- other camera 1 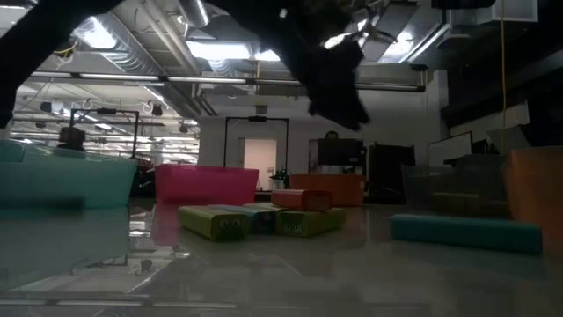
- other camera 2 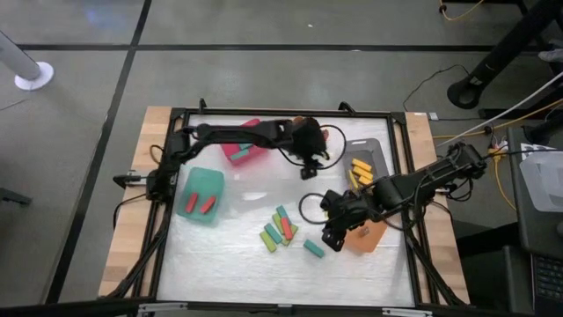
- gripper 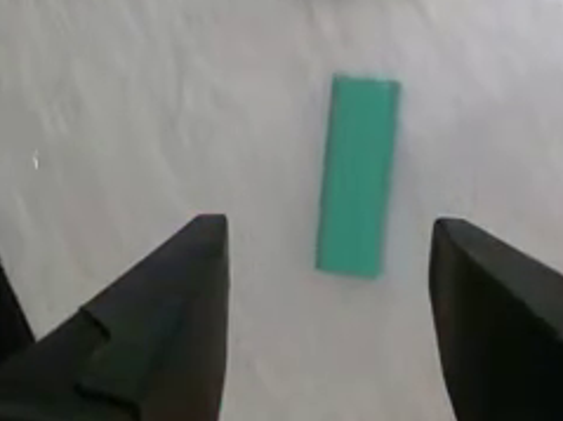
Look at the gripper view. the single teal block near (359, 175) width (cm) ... 2.5
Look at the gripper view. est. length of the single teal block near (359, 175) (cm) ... 7.6
